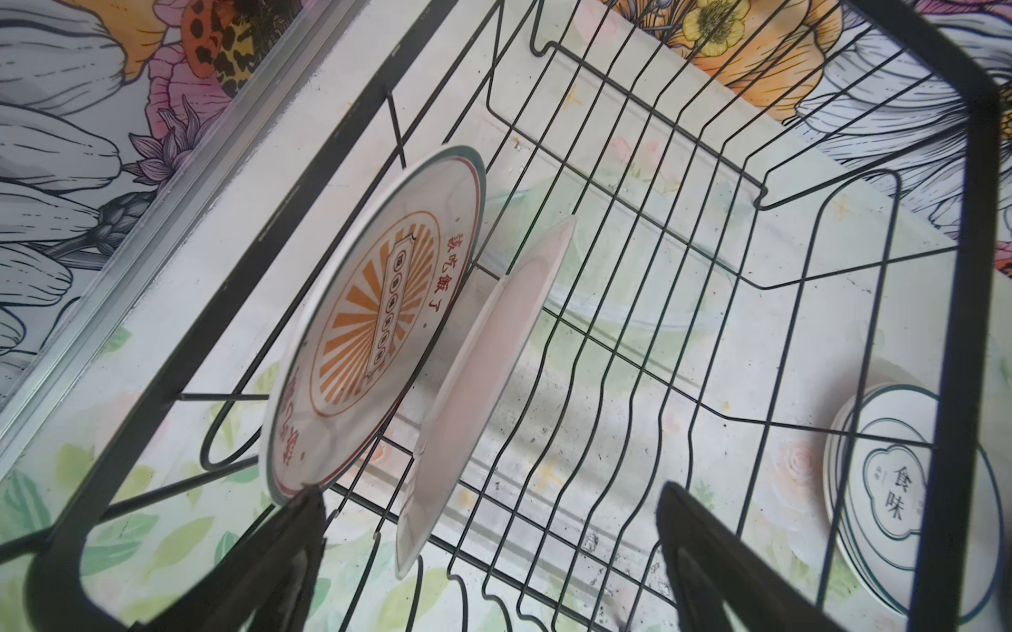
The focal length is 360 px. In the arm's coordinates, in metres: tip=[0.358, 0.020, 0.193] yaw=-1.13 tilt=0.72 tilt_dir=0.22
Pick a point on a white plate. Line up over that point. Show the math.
White plate: at (377, 304)
Going straight down, the gripper lands at: (444, 437)
Gap right in the picture: about -0.041 m
Gap up in the picture: about 0.069 m
Picture right, in the arm's axes = (cos(yaw), sin(yaw)) = (cos(-1.13), sin(-1.13)) = (0.427, -0.904)
Picture up, in the arm's axes = (-sin(yaw), cos(yaw)) = (0.904, 0.427)
Move = gap right * picture right + gap up * picture up = -0.041 * (0.427, -0.904) + 0.069 * (0.904, 0.427) = (0.045, 0.067) m
Target = tip + move = (0.358, 0.020) + (0.045, 0.067) = (0.403, 0.087) m
Distance to move = sqrt(0.045^2 + 0.067^2) = 0.081 m
Lined up already (within 0.02 m)? 0.081 >= 0.02, so no
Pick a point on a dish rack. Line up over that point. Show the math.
Dish rack: at (651, 383)
Going straight down, the gripper lands at: (444, 437)
Gap right in the picture: about 0.174 m
Gap up in the picture: about 0.038 m
Picture right, in the arm's axes = (cos(yaw), sin(yaw)) = (cos(-1.13), sin(-1.13)) = (0.427, -0.904)
Picture up, in the arm's axes = (-sin(yaw), cos(yaw)) = (0.904, 0.427)
Move = gap right * picture right + gap up * picture up = 0.174 * (0.427, -0.904) + 0.038 * (0.904, 0.427) = (0.109, -0.141) m
Target = tip + move = (0.358, 0.020) + (0.109, -0.141) = (0.467, -0.121) m
Distance to move = sqrt(0.109^2 + (-0.141)^2) = 0.178 m
Lined up already (within 0.02 m)? 0.178 >= 0.02, so no
